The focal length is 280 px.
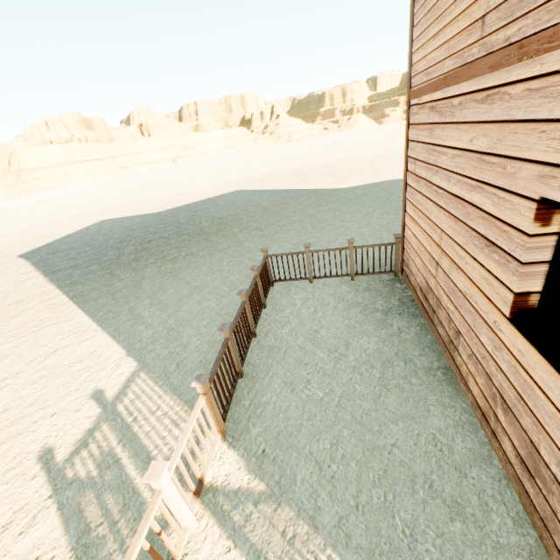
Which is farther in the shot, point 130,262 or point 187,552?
point 130,262

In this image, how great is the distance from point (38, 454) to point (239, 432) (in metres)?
2.89

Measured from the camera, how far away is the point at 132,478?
3.41 metres

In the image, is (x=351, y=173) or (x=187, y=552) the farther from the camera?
(x=351, y=173)

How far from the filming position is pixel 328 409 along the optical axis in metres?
3.80

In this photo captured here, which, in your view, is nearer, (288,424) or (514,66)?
(514,66)

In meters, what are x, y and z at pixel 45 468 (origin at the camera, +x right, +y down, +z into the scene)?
(-3.12, 2.50, 3.71)

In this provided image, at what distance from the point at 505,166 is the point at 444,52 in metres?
2.10

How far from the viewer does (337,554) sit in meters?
2.51

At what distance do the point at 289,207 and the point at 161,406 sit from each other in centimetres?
1175

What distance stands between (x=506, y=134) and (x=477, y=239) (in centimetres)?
104

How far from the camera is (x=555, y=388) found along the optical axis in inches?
81.7

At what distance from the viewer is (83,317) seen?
7.37m

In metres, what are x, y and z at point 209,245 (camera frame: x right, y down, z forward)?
(-2.77, -1.36, 11.01)

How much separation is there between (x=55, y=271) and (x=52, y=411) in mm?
8871

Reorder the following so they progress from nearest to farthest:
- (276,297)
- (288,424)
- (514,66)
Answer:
(514,66) → (288,424) → (276,297)

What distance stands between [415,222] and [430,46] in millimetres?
2599

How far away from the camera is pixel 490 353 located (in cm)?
295

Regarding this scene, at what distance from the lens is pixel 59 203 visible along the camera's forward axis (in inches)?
1497

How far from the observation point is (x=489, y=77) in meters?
2.58

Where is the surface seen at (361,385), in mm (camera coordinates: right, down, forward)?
(1186, 1528, 4059)

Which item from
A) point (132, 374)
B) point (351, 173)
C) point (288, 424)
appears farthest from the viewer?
point (351, 173)

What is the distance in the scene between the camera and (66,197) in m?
45.8
